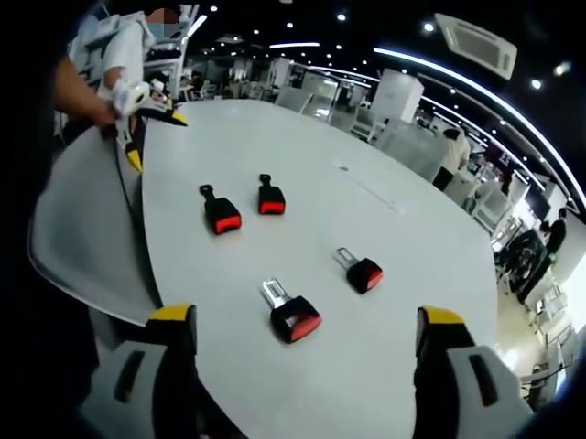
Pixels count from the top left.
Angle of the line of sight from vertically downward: 51°
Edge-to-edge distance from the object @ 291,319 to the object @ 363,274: 9 centimetres
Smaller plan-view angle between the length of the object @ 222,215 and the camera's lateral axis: 49°
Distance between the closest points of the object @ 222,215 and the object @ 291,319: 11 centimetres
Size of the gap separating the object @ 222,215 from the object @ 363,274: 17 centimetres
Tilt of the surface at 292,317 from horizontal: 4°
